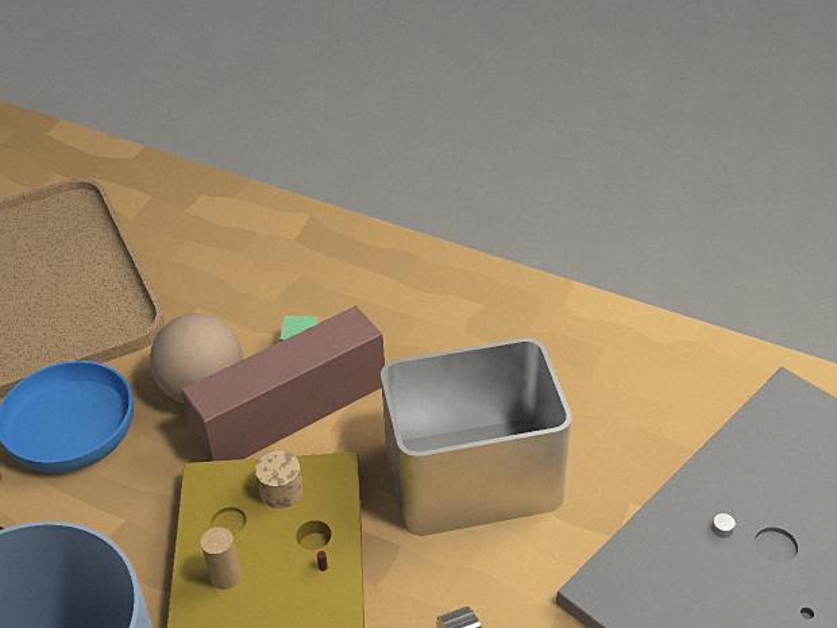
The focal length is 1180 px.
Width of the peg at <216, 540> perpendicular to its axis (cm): 1.6
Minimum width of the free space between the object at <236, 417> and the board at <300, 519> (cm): 0.4
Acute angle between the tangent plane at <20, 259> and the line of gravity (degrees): 90
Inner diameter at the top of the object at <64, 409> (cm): 7.5
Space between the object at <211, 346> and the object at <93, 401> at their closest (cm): 1.5
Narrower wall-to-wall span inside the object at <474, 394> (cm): 6.3
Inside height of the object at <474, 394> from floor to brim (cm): 6.7
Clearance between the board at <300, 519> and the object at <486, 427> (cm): 1.7
